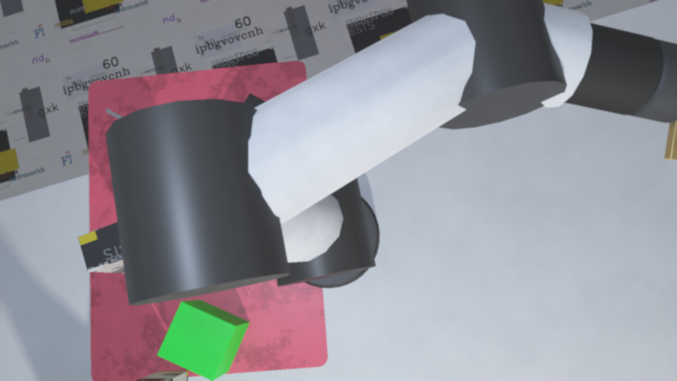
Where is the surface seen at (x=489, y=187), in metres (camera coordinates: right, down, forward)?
(0.202, -0.005, 0.764)

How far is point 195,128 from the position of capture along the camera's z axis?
13.25 inches

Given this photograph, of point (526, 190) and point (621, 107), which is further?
point (526, 190)

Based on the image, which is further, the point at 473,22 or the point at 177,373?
the point at 177,373

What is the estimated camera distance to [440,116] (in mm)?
411

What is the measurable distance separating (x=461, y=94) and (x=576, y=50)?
9.7cm

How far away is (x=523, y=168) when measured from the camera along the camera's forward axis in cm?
76.5

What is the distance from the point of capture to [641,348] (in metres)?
0.720

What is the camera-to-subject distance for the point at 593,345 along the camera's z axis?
72.4cm

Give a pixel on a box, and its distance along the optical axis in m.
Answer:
[203, 339], 0.678 m

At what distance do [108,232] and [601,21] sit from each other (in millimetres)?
691

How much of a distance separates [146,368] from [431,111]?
0.552 meters

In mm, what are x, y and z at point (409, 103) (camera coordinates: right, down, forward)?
(49, -59, 390)

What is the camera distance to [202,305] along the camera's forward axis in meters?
0.727

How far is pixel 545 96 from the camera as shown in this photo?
17.39 inches

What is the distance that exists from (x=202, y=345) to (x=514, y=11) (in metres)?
0.499

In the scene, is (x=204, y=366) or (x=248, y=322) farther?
(x=248, y=322)

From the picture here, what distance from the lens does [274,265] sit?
1.130 ft
